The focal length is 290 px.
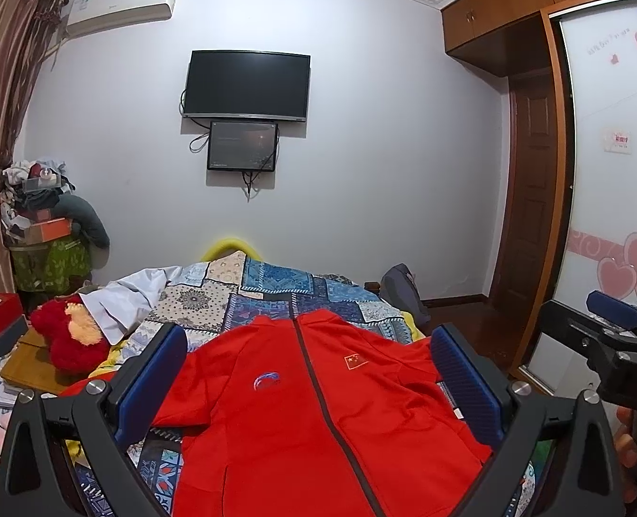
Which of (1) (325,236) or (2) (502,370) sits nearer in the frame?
(2) (502,370)

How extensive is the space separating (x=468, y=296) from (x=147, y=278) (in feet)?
7.991

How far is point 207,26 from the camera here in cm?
132.4

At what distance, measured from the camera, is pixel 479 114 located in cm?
190.6

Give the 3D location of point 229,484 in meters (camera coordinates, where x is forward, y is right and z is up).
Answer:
(0.313, -0.125, -0.332)

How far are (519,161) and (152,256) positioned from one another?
9.364 ft

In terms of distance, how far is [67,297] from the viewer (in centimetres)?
61.0

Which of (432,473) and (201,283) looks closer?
(432,473)

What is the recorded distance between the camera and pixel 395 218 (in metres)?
1.978

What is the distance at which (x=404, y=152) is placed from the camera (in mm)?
1858

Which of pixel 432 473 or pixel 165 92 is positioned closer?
pixel 432 473

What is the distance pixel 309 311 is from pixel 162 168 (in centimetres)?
135.7

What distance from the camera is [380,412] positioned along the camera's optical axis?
45.6 cm

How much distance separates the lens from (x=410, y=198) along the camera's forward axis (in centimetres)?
196.1

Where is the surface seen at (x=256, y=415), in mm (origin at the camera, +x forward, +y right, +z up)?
(477, -112, -296)

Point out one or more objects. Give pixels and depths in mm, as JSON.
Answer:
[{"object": "bed", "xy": [260, 288], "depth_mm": 1012}]

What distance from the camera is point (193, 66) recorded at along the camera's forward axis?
1347mm

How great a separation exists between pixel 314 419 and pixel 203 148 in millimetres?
1625
